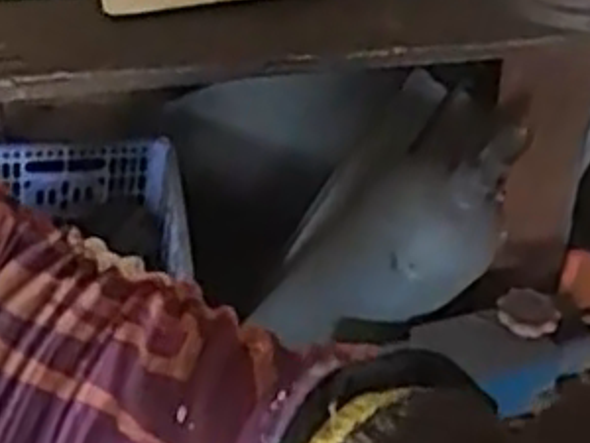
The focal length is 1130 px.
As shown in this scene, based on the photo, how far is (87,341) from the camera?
319 mm

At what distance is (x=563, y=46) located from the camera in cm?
107.7

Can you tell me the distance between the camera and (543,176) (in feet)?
4.021

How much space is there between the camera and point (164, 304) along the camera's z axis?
1.091 feet

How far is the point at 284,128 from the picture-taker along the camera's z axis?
179.2 cm

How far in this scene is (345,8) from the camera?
111.6 centimetres

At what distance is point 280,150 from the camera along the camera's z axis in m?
1.827

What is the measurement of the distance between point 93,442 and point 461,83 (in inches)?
42.49

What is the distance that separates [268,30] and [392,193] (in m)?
0.347

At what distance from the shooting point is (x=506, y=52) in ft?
3.627

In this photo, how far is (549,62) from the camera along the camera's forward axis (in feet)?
3.592

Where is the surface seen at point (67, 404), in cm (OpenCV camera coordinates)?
(-6.0, 4.8, 31.0)

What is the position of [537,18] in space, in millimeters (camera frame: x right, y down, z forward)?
(238, -198, 1091)

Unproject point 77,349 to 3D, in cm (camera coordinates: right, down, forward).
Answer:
(-5.9, 3.5, 31.8)
